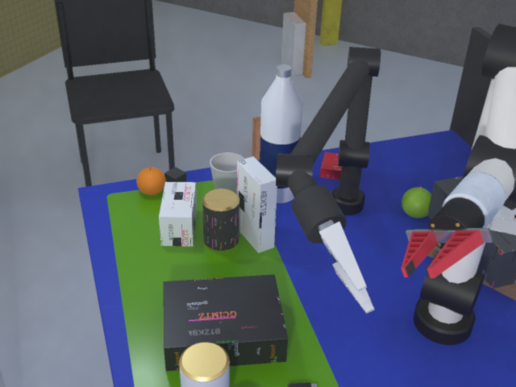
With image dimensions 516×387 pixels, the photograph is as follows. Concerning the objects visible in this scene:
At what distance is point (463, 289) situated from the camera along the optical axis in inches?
43.37

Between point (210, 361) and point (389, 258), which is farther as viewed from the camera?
point (389, 258)

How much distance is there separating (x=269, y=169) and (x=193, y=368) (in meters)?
0.582

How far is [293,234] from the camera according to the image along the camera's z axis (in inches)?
55.21

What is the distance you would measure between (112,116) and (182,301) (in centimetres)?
178.6

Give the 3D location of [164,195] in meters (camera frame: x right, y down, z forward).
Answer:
(-0.194, 0.004, 1.373)

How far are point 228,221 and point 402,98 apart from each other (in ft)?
9.510

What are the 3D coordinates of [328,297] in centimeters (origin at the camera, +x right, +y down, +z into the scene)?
(13.4, 19.6, 125.1)

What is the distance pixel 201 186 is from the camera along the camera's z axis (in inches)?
60.46

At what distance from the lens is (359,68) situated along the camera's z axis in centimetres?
128.5

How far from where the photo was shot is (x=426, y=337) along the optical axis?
1167 mm

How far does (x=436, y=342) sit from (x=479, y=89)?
2.452 feet

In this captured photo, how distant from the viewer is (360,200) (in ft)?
4.756

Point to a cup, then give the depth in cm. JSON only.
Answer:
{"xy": [225, 164], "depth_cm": 151.2}

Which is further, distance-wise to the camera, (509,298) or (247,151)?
(247,151)

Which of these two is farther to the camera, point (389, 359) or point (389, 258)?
point (389, 258)

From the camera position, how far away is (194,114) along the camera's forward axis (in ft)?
12.311

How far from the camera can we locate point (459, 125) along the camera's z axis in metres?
1.749
